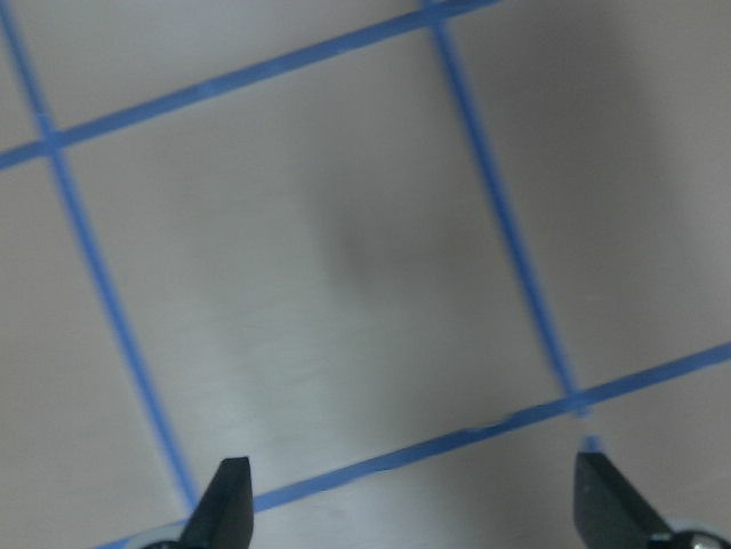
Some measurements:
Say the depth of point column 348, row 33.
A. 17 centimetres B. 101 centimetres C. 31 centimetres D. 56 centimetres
C
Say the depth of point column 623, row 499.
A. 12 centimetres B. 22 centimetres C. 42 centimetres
A
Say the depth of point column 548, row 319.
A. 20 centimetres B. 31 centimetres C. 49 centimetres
B
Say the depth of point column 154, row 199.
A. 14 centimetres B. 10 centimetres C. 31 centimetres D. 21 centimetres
C
